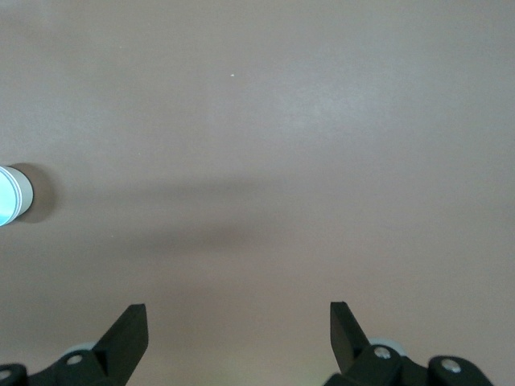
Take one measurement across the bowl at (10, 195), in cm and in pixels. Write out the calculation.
Real size ≈ 9.0 cm
Opposite edges: (16, 170), (16, 218)
Size in the image = 218 - 170 = 48 px
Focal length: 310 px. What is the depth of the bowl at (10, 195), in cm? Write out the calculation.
Distance = focal length * real size / size in the image = 310 * 9.0 / 48 = 58.1 cm
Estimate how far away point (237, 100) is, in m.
0.575
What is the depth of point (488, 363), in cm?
64.0
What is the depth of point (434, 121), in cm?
56.7
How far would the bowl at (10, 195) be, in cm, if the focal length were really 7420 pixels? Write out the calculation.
Distance = focal length * real size / size in the image = 7420 * 9.0 / 48 = 1391.2 cm
